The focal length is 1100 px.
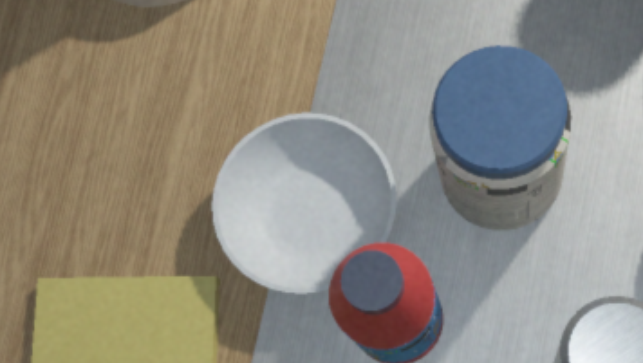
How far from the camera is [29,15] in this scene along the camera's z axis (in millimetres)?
744

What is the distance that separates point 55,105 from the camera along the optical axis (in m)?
0.72

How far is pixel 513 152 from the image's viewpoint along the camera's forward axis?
0.54m

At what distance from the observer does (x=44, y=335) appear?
0.67 metres

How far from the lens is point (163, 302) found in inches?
26.19

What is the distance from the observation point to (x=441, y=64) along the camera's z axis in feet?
2.25
